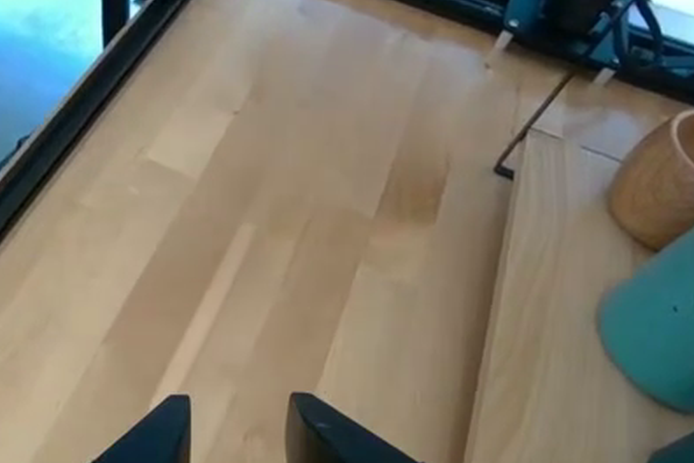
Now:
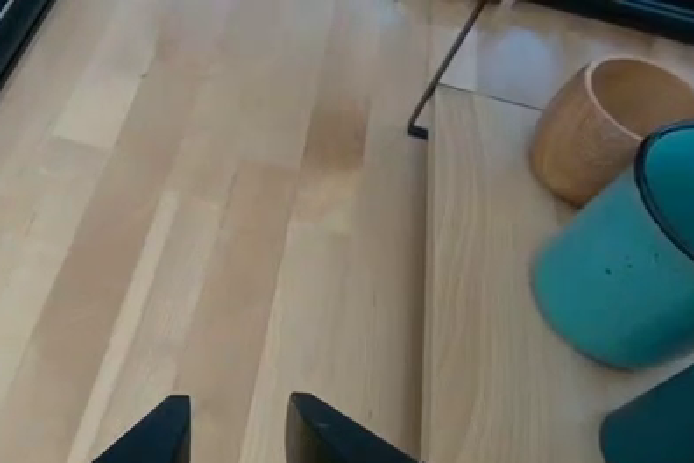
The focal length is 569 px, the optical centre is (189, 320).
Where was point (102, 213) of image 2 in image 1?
[182, 234]
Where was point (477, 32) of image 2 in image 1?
[563, 103]
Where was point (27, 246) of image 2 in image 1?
[109, 256]
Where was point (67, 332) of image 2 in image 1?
[136, 340]
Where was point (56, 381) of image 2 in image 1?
[121, 384]
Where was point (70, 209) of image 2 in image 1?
[153, 227]
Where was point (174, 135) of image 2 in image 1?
[257, 170]
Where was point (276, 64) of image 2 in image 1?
[362, 113]
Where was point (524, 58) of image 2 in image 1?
[614, 133]
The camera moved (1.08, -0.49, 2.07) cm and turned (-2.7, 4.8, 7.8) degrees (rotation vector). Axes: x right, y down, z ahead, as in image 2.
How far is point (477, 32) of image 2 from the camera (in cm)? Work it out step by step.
In image 1: (563, 103)
Lens distortion: small
With the camera's turn undone = (563, 103) rotated by (2.7, -4.8, -7.8) degrees = (472, 38)
Disparity in y = 38 - 32 = 6 px, too small to triangulate
Estimated depth ≈ 55.6 cm
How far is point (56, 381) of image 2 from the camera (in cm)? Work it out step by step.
In image 1: (121, 384)
Lens distortion: small
With the camera's turn undone = (121, 384) rotated by (2.7, -4.8, -7.8) degrees = (80, 370)
Disparity in x = 80 - 56 = 24 px
Pixels from centre = 80 - 189 = -109 px
Depth = (focal length · move right - pixels from centre · move ahead) / disparity = (569 · 1.08 - (-109) · 2.07) / 24 = (614.52 - (-225.63)) / 24 = 840.15 / 24 = 35.0 cm
